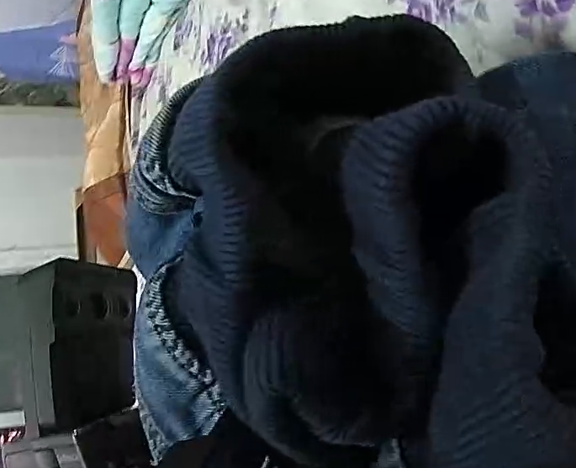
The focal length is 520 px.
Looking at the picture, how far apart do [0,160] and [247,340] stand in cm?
190.9

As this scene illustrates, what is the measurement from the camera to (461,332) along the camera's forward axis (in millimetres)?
67

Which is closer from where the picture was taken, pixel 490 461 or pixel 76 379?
pixel 490 461

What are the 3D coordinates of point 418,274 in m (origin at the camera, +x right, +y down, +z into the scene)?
(0.018, 0.006, 0.071)

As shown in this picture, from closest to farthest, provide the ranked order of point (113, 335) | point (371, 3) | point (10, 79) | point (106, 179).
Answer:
point (371, 3)
point (113, 335)
point (106, 179)
point (10, 79)

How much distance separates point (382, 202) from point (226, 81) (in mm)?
39

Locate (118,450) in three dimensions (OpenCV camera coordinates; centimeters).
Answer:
(-7.6, 8.7, 19.7)

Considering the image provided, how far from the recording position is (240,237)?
0.262ft

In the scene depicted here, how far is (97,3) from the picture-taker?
0.518 meters

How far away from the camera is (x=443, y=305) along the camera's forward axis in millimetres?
71

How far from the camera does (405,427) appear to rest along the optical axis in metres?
0.075

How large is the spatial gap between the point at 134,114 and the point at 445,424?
775mm

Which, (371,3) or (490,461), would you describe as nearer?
(490,461)

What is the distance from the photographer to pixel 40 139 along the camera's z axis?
5.594ft

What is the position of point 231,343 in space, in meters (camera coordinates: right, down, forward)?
(-0.010, 0.018, 0.084)

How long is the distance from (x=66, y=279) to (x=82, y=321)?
0.024 meters

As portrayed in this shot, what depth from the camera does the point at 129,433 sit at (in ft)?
0.657

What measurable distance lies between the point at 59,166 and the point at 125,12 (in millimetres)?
1359

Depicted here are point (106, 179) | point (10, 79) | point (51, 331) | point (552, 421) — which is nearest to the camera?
point (552, 421)

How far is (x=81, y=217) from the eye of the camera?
5.652 ft

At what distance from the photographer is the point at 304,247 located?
0.270 feet
